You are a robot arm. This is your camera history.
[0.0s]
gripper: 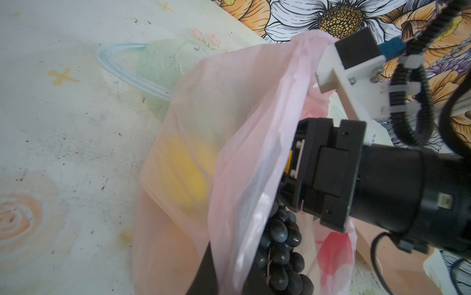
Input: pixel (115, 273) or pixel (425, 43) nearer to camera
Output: Pixel (425, 43).
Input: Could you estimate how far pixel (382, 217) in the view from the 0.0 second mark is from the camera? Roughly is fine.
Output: 106 millimeters.
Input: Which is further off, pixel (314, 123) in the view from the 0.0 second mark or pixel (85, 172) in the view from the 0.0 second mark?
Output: Pixel (85, 172) in the view from the 0.0 second mark.
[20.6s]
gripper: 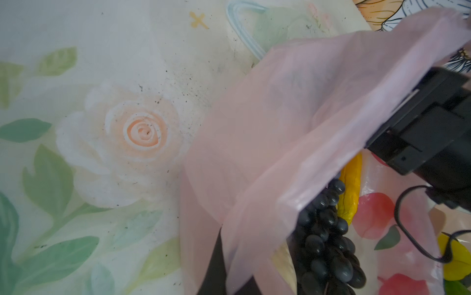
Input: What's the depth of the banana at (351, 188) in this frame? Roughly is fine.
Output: 194 millimeters.
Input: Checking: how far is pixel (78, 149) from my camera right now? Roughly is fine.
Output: 128 millimeters.
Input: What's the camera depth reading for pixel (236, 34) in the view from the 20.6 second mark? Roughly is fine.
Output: 210 millimeters.
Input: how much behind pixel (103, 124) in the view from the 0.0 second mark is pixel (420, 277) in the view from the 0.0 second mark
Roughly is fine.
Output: 108 millimeters.
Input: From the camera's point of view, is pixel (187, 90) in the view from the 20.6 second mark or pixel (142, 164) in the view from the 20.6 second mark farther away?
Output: Pixel (187, 90) in the view from the 20.6 second mark.
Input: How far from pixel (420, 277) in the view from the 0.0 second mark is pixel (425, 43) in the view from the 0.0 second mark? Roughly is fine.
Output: 385 millimeters.
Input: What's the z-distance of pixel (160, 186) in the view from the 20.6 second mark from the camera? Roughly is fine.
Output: 148 millimeters.
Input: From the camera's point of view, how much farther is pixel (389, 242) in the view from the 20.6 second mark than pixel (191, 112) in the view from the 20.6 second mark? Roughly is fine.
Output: 30 millimeters.
